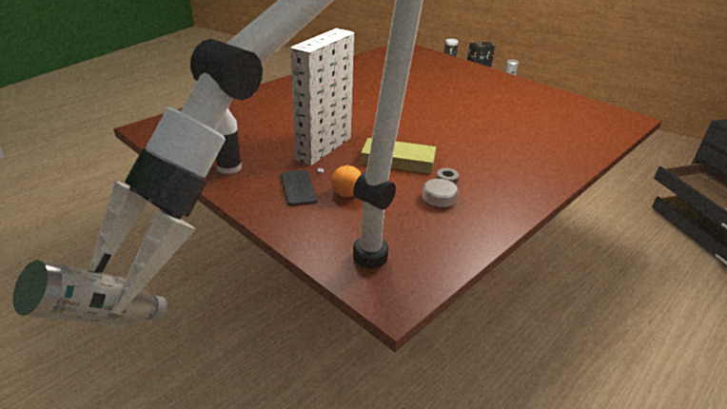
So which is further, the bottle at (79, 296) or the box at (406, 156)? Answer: the box
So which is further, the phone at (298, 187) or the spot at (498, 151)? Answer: the spot at (498, 151)
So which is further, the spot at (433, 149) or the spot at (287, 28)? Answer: the spot at (433, 149)
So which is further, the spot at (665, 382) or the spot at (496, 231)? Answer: the spot at (665, 382)
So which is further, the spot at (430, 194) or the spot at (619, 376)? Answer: the spot at (619, 376)
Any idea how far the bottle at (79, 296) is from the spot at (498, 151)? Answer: roughly 1.21 m
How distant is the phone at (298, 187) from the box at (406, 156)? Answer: roughly 0.31 m
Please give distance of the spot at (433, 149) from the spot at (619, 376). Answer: roughly 0.94 m
